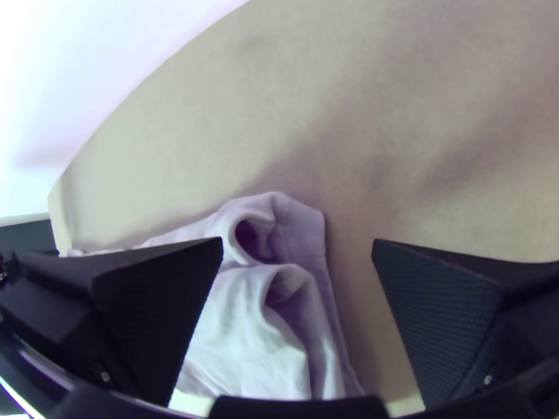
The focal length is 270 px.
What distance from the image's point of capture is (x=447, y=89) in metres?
0.099

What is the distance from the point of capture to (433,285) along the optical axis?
0.216 ft

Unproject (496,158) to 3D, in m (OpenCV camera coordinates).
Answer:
(0.102, -0.021, 0.094)

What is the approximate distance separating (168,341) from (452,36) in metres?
0.177

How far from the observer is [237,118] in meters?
0.165

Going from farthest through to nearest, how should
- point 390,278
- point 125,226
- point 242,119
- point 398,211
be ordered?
1. point 125,226
2. point 242,119
3. point 398,211
4. point 390,278

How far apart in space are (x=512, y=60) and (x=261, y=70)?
14.7cm

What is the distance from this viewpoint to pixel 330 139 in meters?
0.136

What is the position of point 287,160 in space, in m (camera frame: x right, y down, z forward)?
(0.005, -0.028, 0.152)

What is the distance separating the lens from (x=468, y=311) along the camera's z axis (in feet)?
0.165

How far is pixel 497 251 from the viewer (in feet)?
0.328

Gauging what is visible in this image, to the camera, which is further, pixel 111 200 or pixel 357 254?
pixel 111 200

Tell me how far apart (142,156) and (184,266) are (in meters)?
0.195

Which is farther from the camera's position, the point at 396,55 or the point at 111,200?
the point at 111,200

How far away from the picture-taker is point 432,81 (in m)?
0.102

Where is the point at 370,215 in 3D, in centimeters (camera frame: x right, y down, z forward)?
(4.7, 0.4, 13.3)

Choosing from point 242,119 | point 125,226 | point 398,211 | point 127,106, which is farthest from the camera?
point 125,226

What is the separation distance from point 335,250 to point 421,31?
5.02 inches

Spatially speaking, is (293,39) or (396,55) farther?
(293,39)

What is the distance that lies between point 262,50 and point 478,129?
5.29 inches

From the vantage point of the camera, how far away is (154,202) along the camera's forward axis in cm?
23.1

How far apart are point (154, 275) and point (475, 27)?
17.2cm

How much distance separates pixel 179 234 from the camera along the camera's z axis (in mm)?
203
